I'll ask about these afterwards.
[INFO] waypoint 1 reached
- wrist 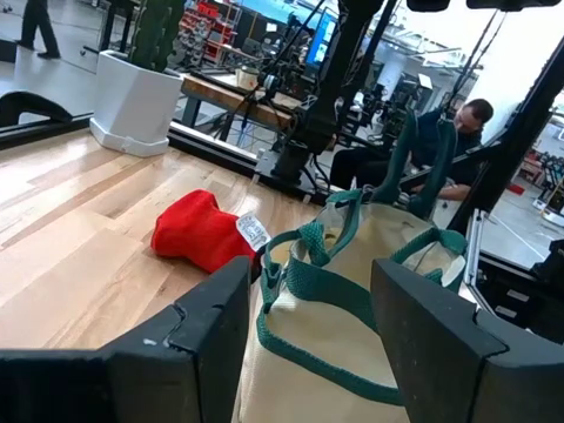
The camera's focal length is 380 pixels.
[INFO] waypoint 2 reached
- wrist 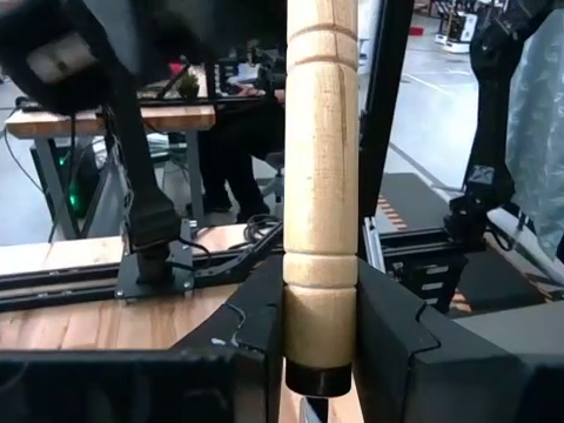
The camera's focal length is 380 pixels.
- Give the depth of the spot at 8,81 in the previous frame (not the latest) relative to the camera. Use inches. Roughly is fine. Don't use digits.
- One hundred twenty-six inches.
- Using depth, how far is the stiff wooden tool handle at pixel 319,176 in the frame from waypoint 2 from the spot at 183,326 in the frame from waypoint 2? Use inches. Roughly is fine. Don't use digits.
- Twenty-two inches.
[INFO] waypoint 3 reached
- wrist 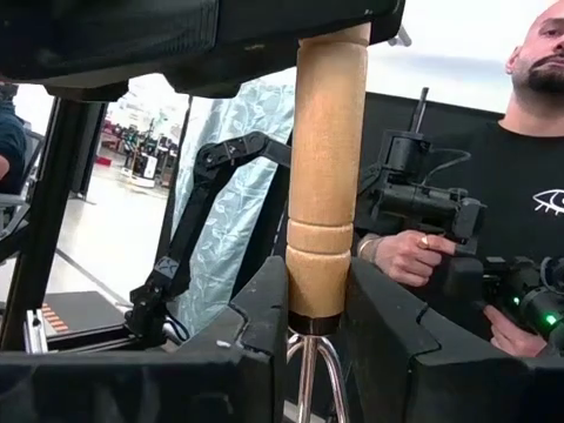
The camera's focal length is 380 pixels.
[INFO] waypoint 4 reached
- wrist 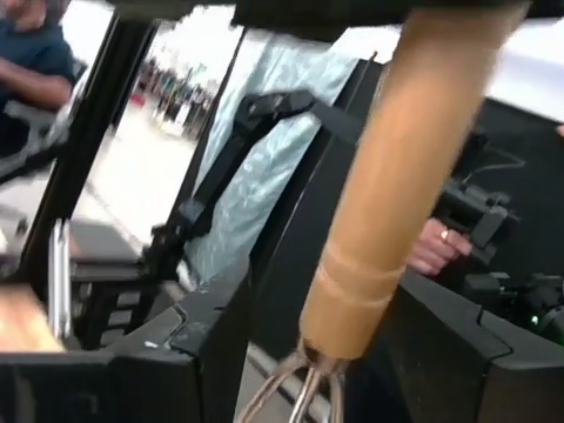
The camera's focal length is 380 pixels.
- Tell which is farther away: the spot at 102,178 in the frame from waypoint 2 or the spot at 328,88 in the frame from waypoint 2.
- The spot at 102,178 in the frame from waypoint 2.
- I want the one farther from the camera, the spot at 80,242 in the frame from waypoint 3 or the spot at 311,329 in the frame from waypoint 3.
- The spot at 80,242 in the frame from waypoint 3.
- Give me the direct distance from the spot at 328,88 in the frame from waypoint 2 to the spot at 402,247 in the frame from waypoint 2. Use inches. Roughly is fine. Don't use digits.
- Twenty-eight inches.
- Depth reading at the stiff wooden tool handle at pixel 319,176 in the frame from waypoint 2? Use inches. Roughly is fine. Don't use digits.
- Four inches.
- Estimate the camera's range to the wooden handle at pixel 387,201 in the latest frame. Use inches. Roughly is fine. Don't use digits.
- Three inches.
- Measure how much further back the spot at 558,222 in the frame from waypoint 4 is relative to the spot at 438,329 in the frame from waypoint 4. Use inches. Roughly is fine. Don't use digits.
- Twenty-three inches.
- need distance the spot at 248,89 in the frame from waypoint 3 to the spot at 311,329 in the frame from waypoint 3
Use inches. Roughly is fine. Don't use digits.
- Ninety-three inches.
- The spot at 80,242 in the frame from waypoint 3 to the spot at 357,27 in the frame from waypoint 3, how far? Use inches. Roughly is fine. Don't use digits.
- One hundred fifty-nine inches.
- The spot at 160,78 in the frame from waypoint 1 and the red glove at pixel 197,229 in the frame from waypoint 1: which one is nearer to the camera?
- The red glove at pixel 197,229 in the frame from waypoint 1.
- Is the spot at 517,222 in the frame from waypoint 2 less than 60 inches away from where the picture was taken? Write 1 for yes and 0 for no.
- 0
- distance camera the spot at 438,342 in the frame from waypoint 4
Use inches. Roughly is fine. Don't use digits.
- Three inches.
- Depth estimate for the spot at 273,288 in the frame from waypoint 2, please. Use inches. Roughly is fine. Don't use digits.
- Three inches.
